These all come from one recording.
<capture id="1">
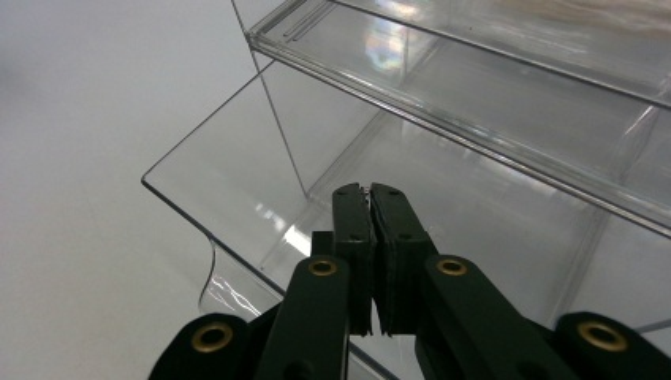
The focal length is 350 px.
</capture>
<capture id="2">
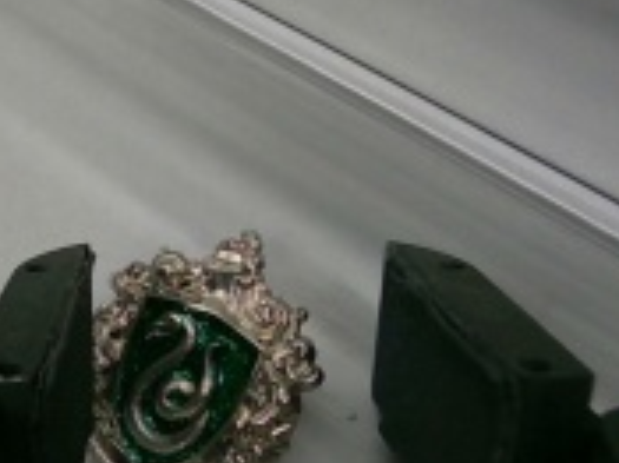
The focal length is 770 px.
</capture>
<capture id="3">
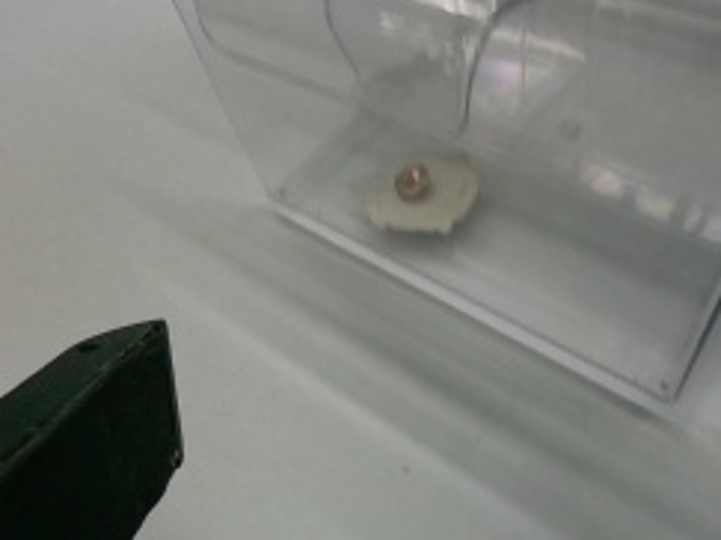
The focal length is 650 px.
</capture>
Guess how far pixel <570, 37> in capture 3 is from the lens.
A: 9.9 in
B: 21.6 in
A
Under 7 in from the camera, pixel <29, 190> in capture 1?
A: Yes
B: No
B
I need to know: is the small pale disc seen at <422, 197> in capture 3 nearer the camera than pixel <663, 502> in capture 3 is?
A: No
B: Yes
A
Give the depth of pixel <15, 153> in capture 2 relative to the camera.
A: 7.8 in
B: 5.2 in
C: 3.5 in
B
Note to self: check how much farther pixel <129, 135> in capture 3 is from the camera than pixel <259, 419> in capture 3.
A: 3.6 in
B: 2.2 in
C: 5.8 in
A
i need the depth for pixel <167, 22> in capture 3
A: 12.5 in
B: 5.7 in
A
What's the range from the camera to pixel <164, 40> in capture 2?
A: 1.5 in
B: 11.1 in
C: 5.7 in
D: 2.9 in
C
